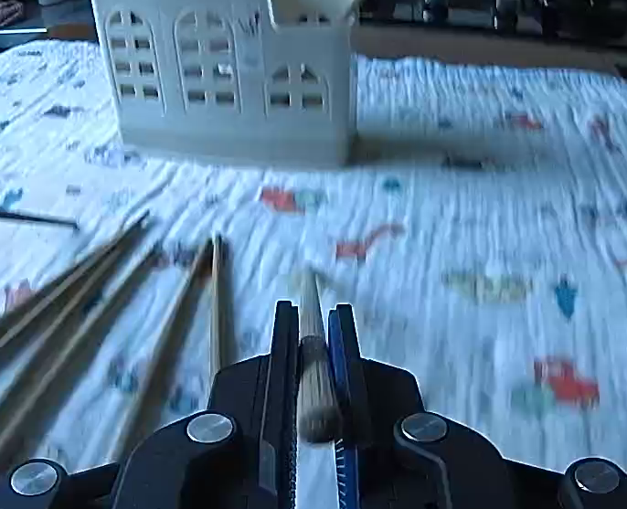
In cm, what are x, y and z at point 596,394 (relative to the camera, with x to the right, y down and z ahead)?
(13.6, 7.1, 24.3)

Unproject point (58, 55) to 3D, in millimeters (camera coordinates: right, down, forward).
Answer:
(-318, -240, 618)

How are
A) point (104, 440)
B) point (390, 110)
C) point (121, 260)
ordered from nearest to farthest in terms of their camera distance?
point (104, 440), point (121, 260), point (390, 110)

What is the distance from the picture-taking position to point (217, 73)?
36.8 centimetres

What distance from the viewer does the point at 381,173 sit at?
396mm

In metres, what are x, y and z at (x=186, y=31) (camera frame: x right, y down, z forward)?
(-0.085, -0.148, 0.350)

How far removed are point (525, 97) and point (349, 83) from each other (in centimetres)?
22.1

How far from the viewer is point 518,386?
252 mm

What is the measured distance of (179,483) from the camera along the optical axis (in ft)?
0.214

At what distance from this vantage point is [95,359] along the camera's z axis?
0.879 ft

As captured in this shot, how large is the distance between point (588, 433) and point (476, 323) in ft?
0.275

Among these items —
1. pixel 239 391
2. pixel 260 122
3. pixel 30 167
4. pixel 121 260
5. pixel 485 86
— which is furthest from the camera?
pixel 485 86

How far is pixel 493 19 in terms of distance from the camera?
0.732m

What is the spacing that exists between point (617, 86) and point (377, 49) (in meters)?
0.277

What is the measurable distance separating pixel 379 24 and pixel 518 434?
2.050 ft

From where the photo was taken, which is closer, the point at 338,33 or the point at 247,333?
the point at 247,333

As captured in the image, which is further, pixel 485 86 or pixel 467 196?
pixel 485 86

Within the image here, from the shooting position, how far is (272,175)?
1.299 feet

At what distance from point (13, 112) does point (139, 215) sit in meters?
0.270

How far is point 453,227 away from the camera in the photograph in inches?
13.56

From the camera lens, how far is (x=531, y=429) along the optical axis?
0.765 feet

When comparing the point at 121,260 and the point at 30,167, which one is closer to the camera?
the point at 121,260

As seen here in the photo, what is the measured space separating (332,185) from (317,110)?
52 millimetres
